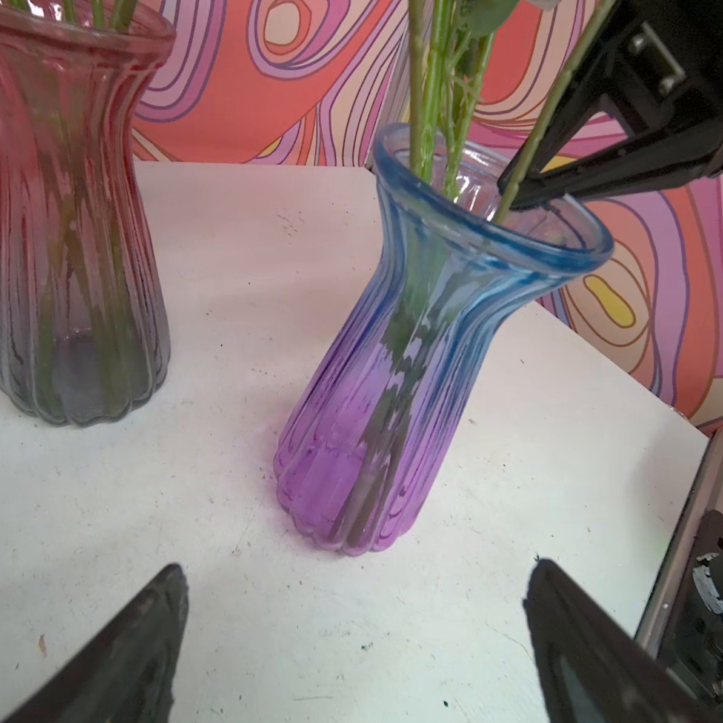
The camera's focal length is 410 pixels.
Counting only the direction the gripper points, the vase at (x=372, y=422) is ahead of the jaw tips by 10.7 cm.
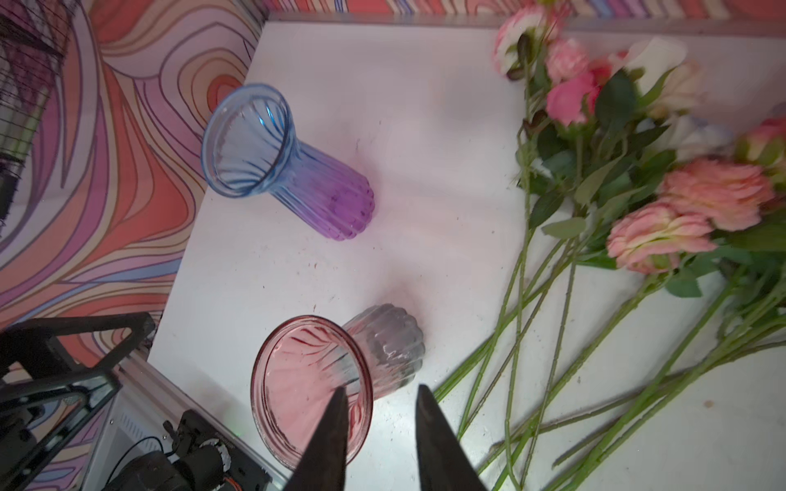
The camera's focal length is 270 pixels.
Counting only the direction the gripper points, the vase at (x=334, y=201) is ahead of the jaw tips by 26.7 cm.
